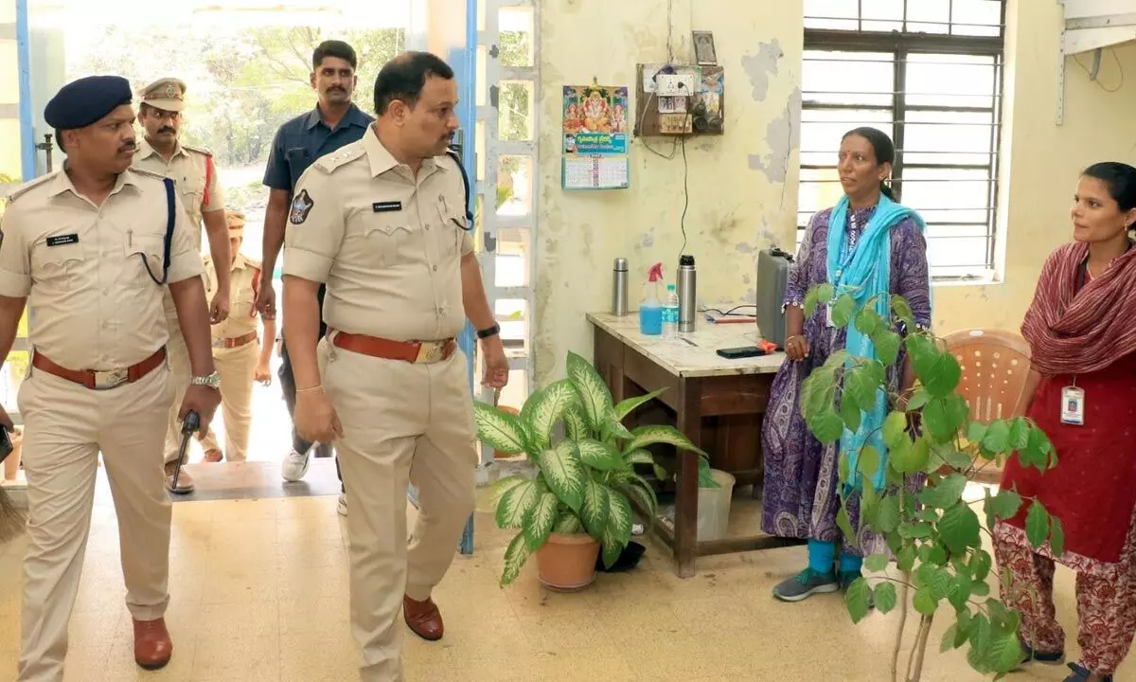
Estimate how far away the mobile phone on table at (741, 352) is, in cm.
410.2
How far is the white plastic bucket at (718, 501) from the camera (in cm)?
432.0
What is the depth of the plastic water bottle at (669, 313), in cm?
459.8
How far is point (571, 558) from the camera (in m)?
3.865
